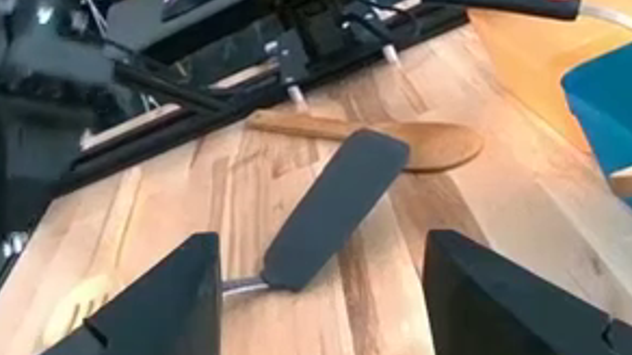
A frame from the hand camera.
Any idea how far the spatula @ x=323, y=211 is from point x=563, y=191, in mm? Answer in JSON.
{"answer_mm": 148}

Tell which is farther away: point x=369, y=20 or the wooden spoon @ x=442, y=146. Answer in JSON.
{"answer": "point x=369, y=20"}

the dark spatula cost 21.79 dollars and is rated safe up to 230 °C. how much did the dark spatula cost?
21.79 dollars

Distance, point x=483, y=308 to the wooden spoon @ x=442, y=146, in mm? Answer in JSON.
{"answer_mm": 453}

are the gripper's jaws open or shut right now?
open

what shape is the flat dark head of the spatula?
rectangular with rounded corners

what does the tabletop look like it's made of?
wood

